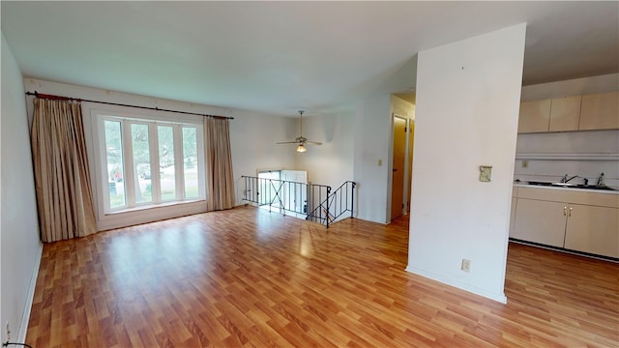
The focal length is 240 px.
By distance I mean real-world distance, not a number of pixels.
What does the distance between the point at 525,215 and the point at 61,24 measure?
583 centimetres

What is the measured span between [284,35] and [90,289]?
3.19 m

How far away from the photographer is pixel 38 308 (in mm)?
2088

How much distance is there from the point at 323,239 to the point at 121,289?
2563 mm

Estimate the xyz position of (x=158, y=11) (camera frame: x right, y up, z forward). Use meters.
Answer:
(-1.15, 1.24, 1.79)

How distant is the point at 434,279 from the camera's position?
2.59m

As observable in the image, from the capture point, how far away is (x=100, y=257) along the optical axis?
3125mm

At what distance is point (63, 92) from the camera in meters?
3.72

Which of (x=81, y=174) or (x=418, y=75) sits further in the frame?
(x=81, y=174)

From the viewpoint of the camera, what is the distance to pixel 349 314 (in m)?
2.03

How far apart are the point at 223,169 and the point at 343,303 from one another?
4415 mm

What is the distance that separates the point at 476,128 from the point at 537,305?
172 centimetres

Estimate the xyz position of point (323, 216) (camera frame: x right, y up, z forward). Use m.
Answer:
(0.42, -1.25, 6.96)

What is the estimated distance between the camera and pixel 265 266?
9.52 ft

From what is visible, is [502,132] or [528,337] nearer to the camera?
[528,337]

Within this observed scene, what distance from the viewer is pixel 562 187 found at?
10.7 feet

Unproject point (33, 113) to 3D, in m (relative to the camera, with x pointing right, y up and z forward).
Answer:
(-4.03, 0.88, 3.44)

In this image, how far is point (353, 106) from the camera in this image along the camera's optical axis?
5.56 m

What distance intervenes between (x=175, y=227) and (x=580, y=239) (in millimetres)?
6232

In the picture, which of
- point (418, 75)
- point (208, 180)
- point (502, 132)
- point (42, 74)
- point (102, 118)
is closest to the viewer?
point (502, 132)

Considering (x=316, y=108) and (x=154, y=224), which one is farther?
(x=316, y=108)

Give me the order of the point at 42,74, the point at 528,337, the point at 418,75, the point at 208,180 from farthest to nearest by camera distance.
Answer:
the point at 208,180
the point at 42,74
the point at 418,75
the point at 528,337

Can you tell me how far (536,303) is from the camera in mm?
2191
